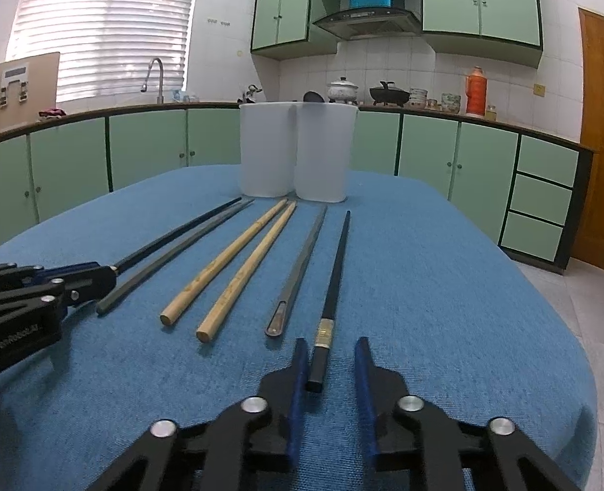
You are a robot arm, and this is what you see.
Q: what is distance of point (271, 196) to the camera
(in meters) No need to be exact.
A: Close to 0.38 m.
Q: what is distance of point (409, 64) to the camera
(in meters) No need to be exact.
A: Close to 1.93 m.
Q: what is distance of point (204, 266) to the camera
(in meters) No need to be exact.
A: Close to 0.20 m.
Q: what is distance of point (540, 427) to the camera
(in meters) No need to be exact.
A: Close to 0.08 m.
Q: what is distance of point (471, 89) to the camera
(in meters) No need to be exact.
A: Close to 1.37 m.
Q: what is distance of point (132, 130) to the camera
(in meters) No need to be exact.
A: Close to 1.28 m.
